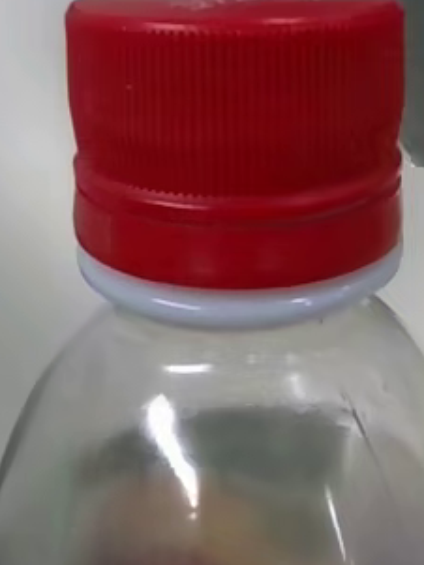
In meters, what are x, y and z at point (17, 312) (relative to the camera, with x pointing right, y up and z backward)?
(-0.163, -0.025, -0.632)

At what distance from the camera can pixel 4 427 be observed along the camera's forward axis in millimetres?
576

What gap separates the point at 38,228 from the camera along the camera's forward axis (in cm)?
67.6

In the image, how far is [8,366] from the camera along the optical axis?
604 mm

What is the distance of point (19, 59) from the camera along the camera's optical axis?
2.672 ft

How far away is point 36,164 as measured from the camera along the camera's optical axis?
2.362ft

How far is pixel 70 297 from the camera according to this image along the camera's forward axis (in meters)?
0.62

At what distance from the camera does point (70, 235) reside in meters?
0.66

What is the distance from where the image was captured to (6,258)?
667 mm

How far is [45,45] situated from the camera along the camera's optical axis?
81.4 cm
